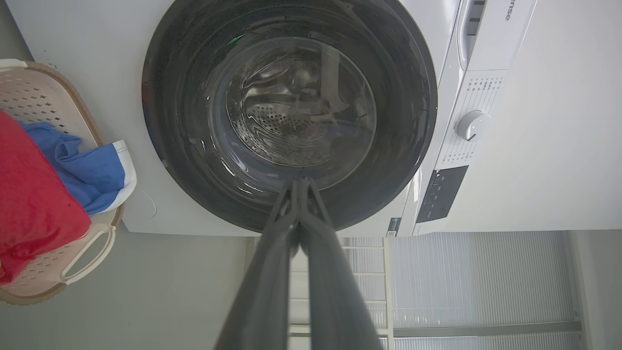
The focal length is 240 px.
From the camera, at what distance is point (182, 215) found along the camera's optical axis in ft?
1.907

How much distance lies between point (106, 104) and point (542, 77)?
815mm

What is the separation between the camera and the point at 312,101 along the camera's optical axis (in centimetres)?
45.3

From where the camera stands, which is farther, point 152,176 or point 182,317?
point 182,317

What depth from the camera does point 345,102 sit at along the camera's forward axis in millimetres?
440

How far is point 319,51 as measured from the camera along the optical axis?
1.280 ft

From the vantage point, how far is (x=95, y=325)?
545mm

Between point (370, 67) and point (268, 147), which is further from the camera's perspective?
point (268, 147)

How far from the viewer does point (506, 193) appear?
0.587 metres

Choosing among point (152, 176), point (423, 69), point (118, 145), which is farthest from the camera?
point (152, 176)

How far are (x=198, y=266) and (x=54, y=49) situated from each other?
0.926m

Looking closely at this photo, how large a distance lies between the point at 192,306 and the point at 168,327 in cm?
16.5

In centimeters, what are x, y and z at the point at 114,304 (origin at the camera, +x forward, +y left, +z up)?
(60.6, 51.7, -36.2)

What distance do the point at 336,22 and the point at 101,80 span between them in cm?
41.6

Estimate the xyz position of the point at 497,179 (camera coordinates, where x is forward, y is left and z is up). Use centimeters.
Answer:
(56.1, -45.3, -2.8)

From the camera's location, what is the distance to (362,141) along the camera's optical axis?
459mm

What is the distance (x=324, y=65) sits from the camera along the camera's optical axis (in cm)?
40.7

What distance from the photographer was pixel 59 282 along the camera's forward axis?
0.331 m

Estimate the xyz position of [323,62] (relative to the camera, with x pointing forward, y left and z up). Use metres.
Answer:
(0.403, -0.024, 0.180)

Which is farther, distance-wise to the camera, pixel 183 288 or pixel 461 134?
pixel 183 288

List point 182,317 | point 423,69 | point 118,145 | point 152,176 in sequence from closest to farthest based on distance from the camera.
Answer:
point 423,69 < point 118,145 < point 152,176 < point 182,317

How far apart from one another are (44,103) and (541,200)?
107.8 centimetres

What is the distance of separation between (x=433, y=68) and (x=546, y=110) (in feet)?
1.014
